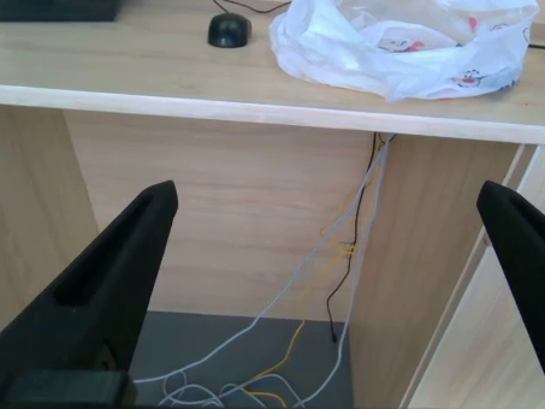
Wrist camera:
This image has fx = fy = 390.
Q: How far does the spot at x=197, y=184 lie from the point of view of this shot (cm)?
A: 100.1 cm.
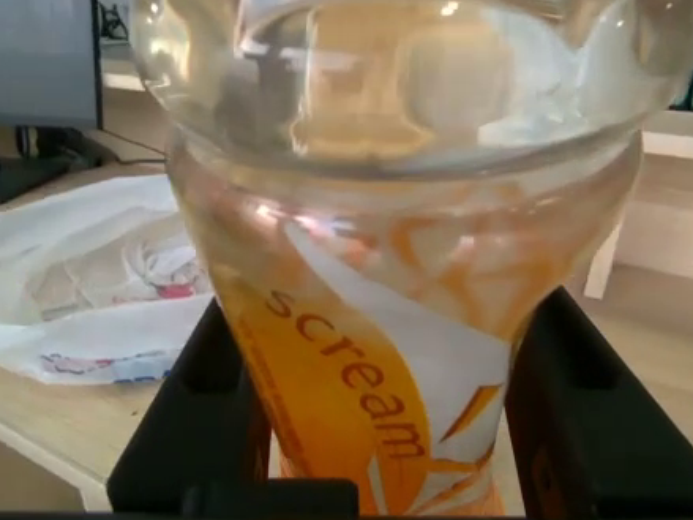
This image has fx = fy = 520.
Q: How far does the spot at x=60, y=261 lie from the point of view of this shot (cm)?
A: 56.8 cm.
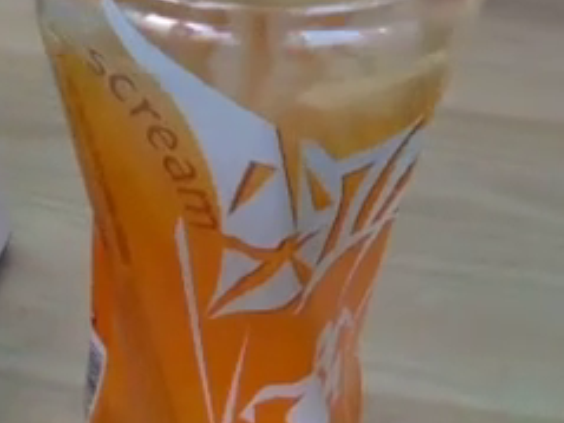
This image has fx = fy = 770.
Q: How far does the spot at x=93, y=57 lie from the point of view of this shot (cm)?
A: 9.6 cm.
